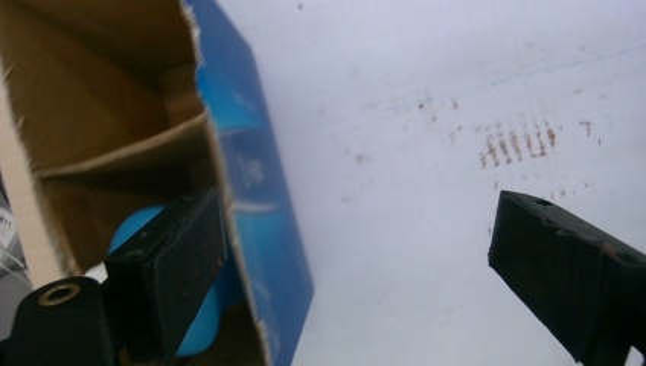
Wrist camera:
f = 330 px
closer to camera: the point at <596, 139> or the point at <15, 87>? the point at <15, 87>
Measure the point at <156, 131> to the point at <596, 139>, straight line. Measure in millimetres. about 404 millimetres
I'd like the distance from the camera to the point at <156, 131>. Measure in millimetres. about 294 millimetres
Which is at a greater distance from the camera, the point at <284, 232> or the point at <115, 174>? the point at <284, 232>
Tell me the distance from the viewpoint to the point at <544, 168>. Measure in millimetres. about 310 millimetres
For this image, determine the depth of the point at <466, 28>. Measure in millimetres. about 306 millimetres
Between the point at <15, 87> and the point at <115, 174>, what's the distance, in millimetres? about 72 millimetres
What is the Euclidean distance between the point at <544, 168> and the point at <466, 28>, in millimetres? about 151 millimetres
